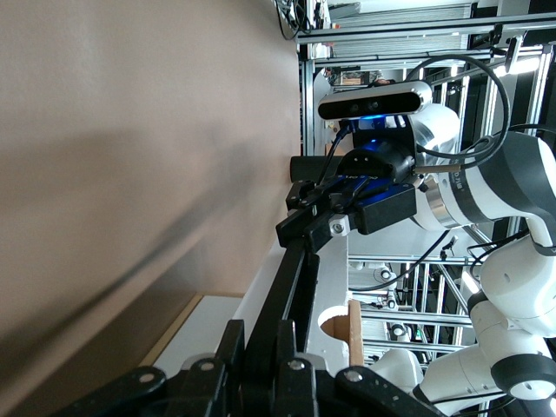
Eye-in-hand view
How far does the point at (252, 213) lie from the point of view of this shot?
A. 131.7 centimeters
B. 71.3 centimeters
B. 71.3 centimeters
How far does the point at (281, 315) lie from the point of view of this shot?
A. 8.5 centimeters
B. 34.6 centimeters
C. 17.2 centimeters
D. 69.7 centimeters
C. 17.2 centimeters
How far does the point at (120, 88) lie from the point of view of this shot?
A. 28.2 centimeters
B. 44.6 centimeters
A. 28.2 centimeters
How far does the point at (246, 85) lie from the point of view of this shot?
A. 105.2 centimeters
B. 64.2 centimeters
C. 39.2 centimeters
B. 64.2 centimeters
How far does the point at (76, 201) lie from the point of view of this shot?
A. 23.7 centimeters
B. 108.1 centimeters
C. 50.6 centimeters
A. 23.7 centimeters
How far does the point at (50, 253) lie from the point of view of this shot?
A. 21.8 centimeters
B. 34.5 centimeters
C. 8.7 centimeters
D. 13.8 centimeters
A. 21.8 centimeters
